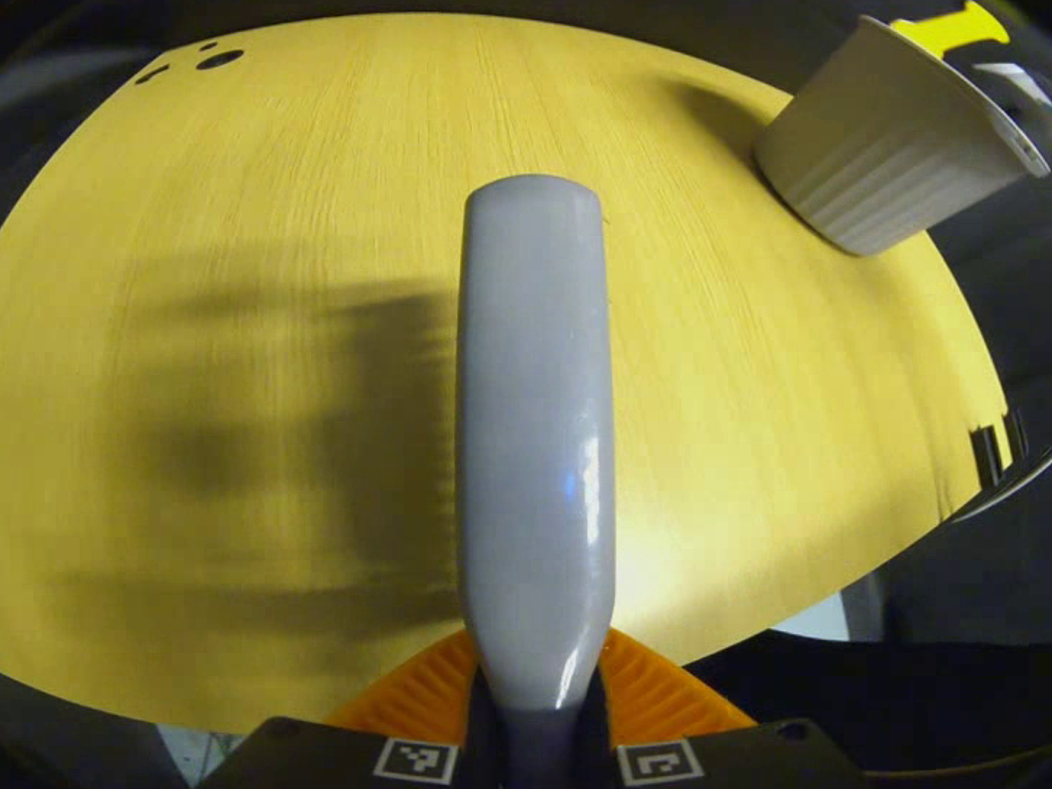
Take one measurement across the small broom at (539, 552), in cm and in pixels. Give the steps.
Real size: about 3.0 cm
Edge pixels: (462, 554), (615, 551)
Apparent size = sqrt((615 - 462)^2 + (554 - 551)^2) = 153 px
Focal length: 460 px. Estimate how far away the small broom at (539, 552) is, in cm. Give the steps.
Distance from the camera = focal length * real size / apparent size = 460 * 3.0 / 153 = 9.0 cm
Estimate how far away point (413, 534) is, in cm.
16.5
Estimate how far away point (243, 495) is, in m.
0.151
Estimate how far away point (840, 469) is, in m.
0.229
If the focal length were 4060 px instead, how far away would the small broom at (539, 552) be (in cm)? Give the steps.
Distance from the camera = focal length * real size / apparent size = 4060 * 3.0 / 153 = 79.6 cm
